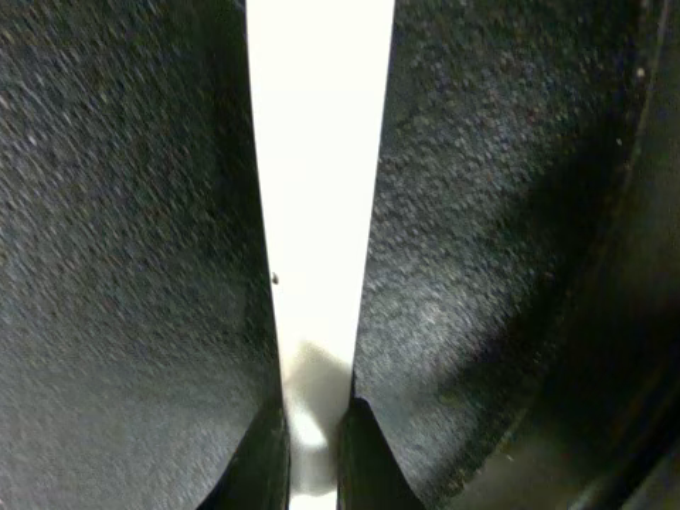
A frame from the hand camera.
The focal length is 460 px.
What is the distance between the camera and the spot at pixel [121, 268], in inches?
Around 2.9in
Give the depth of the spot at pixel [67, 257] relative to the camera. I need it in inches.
Around 2.8in
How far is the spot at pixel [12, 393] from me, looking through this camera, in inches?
Around 3.0in
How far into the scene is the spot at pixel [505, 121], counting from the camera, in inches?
Around 2.9in
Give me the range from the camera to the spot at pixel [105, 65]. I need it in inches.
Around 2.4in
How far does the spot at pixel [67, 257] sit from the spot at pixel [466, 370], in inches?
Around 3.0in
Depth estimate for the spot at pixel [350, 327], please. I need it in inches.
Around 3.1in
